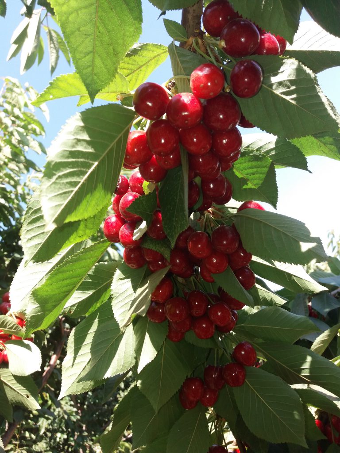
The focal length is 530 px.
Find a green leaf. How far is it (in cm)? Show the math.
Location: (87, 164)
Endpoints: (48, 225), (115, 104)
Size in the image = √((115 − 48)² + (225 − 104)²) = 138 px
Actual size ≈ 8.3 cm
Depth = focal length × actual size / size in the image = 530 × 8.3 / 138 = 31.9 cm
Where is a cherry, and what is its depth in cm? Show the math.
Location: (240, 38)
Endpoints: (221, 47), (257, 29)
Size in the image = √((257 − 221)² + (47 − 29)²) = 40 px
Actual size ≈ 2.6 cm
Depth = focal length × actual size / size in the image = 530 × 2.6 / 40 = 34.5 cm
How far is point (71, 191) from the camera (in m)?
0.31
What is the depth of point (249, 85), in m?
0.34
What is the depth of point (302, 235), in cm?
38.9
